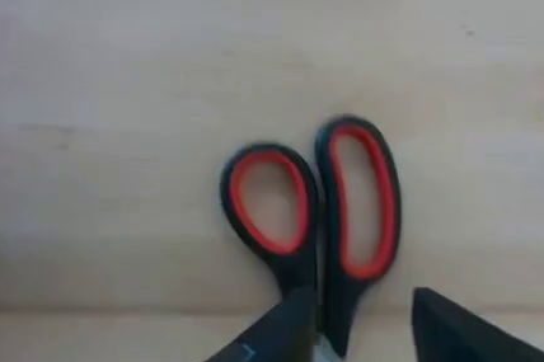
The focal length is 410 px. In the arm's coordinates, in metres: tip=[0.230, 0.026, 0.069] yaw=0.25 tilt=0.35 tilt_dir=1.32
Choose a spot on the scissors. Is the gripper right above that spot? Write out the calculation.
Scissors: at (315, 216)
Going straight down, the gripper lands at: (325, 271)
Gap right in the image ≈ -0.004 m
Gap up in the image ≈ 0.024 m
Image right, in the arm's axes = (cos(yaw), sin(yaw)) = (cos(0.25), sin(0.25)) = (0.969, 0.247)
Image up, in the arm's axes = (-sin(yaw), cos(yaw)) = (-0.247, 0.969)
Move = gap right × image right + gap up × image up = -0.004 × (0.969, 0.247) + 0.024 × (-0.247, 0.969) = (-0.010, 0.022) m
Goal = tip + move = (0.230, 0.026) + (-0.010, 0.022) = (0.220, 0.048) m
Length of the move = √((-0.010)² + 0.022²) = 0.024 m
Lined up (within 0.02 m)? 0.024 ≥ 0.02, so no
